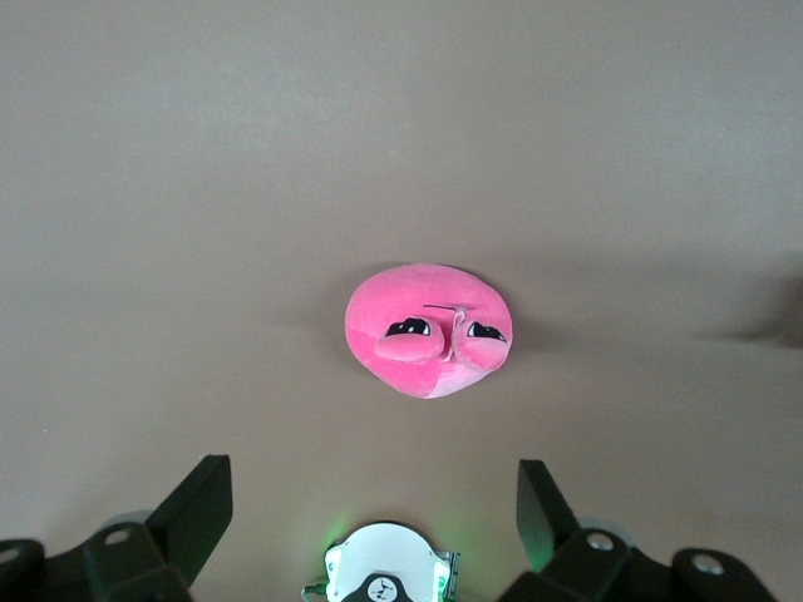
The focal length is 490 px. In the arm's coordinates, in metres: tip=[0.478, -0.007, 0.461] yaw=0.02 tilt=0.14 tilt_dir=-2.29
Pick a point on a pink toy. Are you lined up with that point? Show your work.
Pink toy: at (428, 326)
Where the gripper would land: (426, 304)
Offset right in the image ≈ 0.004 m
Offset up in the image ≈ -0.012 m
Image right, in the arm's axes = (cos(yaw), sin(yaw)) = (cos(0.02), sin(0.02)) = (1.000, 0.020)
Image up, in the arm's axes = (-sin(yaw), cos(yaw)) = (-0.020, 1.000)
Move = offset right × image right + offset up × image up = 0.004 × (1.000, 0.020) + (-0.012) × (-0.020, 1.000) = (0.004, -0.012) m
New position = tip + move = (0.478, -0.007) + (0.004, -0.012) = (0.482, -0.019) m
Distance to move = √(0.004² + (-0.012)²) = 0.013 m
Lined up (within 0.02 m)? 0.013 < 0.02, so yes
